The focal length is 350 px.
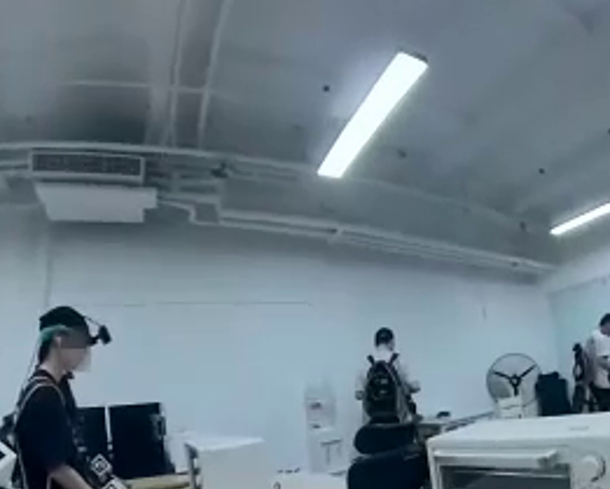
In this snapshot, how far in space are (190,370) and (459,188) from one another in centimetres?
399.8

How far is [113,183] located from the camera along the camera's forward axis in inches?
117.04

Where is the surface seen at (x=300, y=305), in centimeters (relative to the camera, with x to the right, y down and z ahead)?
(-6.1, 62.7, 375.8)

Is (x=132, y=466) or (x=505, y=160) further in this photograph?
(x=505, y=160)

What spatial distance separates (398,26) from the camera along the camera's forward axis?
104.17 inches

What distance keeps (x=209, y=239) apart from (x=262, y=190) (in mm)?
743

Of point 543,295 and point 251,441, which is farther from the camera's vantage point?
point 543,295

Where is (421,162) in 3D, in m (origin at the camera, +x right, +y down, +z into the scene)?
(1.358, -1.040, 4.244)

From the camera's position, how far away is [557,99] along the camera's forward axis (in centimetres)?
309.5

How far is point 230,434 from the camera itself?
3000 mm

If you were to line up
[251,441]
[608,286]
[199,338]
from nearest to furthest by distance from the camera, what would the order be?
[251,441]
[199,338]
[608,286]

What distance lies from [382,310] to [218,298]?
1.805 m

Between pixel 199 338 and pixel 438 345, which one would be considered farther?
pixel 438 345

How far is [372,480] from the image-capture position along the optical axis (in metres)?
1.189

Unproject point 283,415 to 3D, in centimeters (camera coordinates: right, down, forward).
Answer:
(-26.7, 160.4, 319.0)

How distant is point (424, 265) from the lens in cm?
447.9

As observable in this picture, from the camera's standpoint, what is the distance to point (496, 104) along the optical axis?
3.287m

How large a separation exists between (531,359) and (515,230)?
6.749 feet

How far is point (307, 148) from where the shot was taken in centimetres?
394.3

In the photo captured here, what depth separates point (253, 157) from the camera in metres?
3.000

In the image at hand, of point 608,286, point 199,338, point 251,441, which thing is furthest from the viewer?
point 608,286

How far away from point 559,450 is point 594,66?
3.782 metres

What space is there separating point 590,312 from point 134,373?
5704mm
